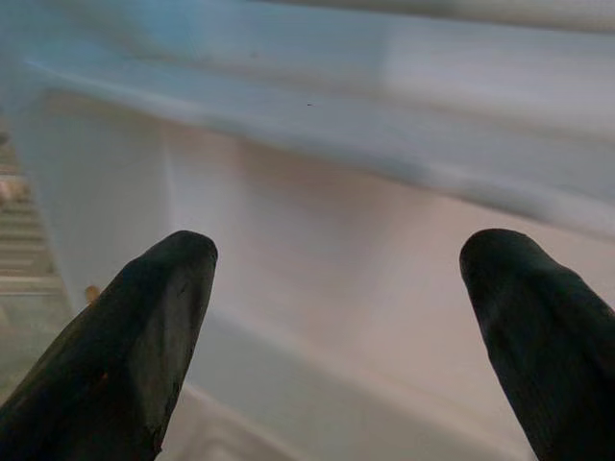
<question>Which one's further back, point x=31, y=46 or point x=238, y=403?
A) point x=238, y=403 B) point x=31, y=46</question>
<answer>A</answer>
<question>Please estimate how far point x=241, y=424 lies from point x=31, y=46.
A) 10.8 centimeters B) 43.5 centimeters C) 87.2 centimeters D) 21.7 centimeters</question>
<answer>D</answer>
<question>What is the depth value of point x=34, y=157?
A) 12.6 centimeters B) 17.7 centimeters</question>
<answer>B</answer>
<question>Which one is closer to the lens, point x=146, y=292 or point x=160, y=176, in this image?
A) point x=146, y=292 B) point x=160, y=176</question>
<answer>A</answer>
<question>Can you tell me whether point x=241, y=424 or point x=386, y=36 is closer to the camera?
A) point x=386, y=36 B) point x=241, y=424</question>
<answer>A</answer>
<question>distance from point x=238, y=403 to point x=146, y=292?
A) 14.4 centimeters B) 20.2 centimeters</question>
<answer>B</answer>
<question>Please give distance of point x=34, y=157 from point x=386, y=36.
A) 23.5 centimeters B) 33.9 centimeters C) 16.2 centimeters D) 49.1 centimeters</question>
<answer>C</answer>
